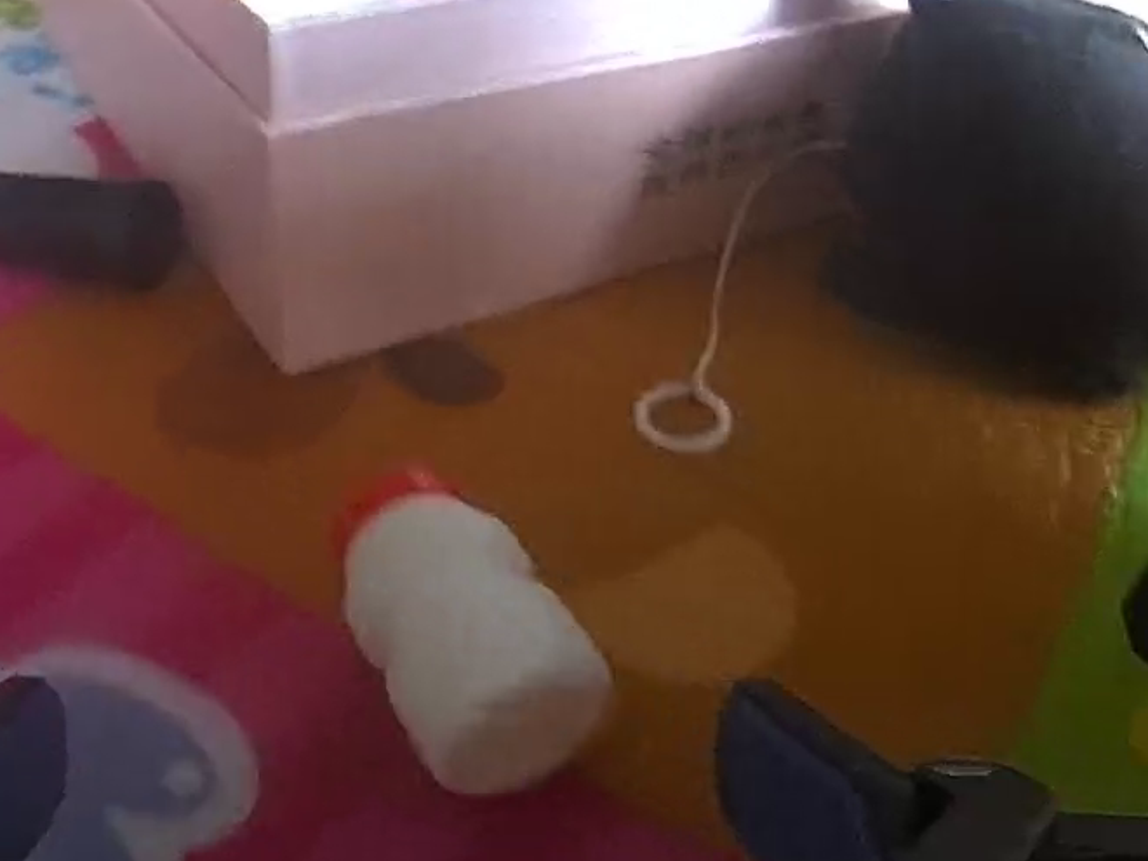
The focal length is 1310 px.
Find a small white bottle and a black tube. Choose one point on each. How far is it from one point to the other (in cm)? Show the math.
Small white bottle: at (468, 654), depth: about 15.4 cm
Black tube: at (21, 221), depth: about 26.0 cm
Gap across the image: about 10.7 cm
Depth gap = 26.0 - 15.4 = 10.6 cm
Distance = sqrt(gap across the image^2 + depth gap^2) = sqrt(10.7^2 + 10.6^2) = 15.1 cm
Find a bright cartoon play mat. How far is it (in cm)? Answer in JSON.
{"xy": [68, 489], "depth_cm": 21.3}
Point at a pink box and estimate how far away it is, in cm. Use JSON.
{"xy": [482, 103], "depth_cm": 21.6}
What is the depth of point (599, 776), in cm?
16.6
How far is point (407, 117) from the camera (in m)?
0.210
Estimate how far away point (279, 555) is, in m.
0.200
